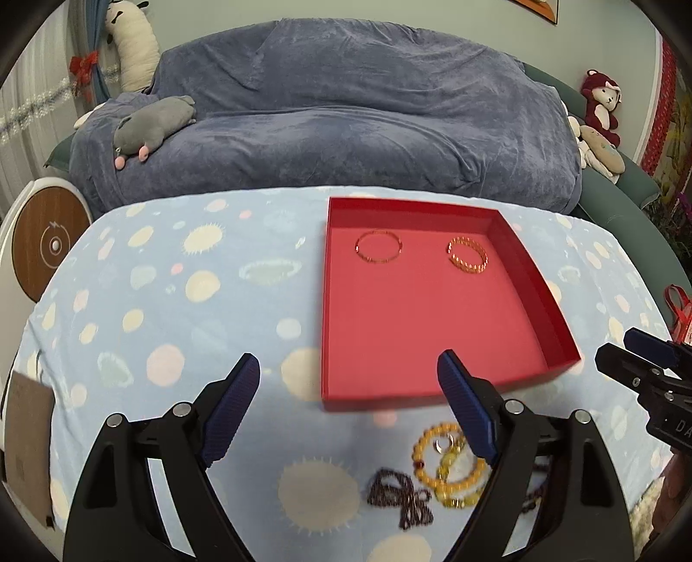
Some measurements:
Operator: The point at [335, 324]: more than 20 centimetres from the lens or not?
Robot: yes
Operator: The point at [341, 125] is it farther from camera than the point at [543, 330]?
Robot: yes
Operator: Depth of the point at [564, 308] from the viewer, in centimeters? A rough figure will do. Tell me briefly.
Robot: That's 28 centimetres.
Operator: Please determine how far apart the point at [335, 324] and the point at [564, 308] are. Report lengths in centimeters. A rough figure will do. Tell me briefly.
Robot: 31 centimetres or so.
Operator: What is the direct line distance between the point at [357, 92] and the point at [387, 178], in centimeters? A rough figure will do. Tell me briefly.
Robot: 50 centimetres
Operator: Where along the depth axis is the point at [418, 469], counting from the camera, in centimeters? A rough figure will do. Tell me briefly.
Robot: I'd say 16 centimetres.
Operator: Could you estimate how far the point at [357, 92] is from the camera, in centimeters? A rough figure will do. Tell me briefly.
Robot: 94 centimetres.
